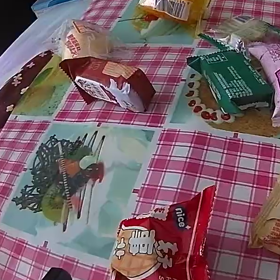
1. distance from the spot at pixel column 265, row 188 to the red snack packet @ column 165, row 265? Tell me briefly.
Somewhere around 0.104 meters.
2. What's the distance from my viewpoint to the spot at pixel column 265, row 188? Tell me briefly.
0.190 meters from the camera.
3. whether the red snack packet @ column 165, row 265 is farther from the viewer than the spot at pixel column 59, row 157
Nope
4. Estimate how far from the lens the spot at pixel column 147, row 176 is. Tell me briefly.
Estimated at 0.222 meters.
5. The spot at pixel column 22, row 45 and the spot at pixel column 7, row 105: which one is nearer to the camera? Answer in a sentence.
The spot at pixel column 7, row 105 is closest.
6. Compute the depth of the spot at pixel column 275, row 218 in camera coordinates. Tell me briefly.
Approximately 0.150 meters.
